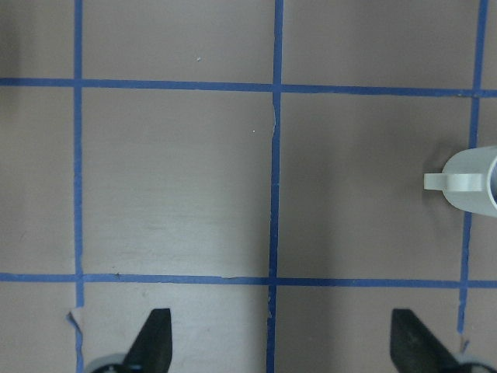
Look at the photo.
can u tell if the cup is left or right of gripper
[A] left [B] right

B

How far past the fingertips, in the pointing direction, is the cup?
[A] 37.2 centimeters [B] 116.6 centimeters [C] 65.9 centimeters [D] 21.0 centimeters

D

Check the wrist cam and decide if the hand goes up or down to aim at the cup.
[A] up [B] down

A

